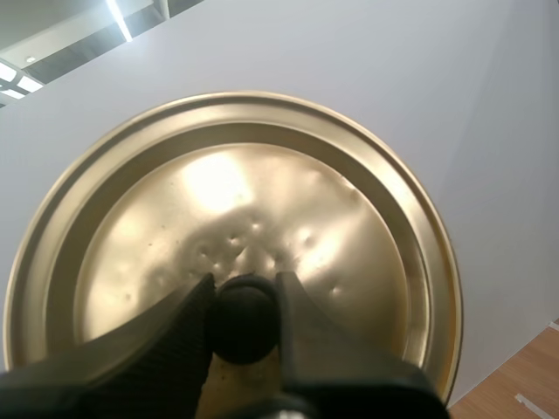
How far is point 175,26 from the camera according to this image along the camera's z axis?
41.8cm

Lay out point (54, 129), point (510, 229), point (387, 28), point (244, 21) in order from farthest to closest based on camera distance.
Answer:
1. point (510, 229)
2. point (387, 28)
3. point (244, 21)
4. point (54, 129)

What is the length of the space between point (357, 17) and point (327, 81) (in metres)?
0.103

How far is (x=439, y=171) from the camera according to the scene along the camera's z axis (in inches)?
21.75

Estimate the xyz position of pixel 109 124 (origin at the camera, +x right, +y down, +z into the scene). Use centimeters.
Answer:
(-21.7, -10.4, 41.5)

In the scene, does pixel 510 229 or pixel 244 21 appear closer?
pixel 244 21

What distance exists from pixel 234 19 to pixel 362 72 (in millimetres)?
192

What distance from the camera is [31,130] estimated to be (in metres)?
0.395

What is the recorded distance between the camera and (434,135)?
54.1cm

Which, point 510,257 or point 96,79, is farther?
point 510,257

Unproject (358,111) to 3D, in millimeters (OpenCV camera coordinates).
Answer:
(107, -143, 500)

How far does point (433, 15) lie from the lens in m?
0.512

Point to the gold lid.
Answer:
(237, 244)

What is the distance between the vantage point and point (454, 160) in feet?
1.826

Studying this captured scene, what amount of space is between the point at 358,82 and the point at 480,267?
0.393 metres

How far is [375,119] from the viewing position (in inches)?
20.04

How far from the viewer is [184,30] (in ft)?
1.382

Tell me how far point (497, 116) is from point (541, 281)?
1.091ft
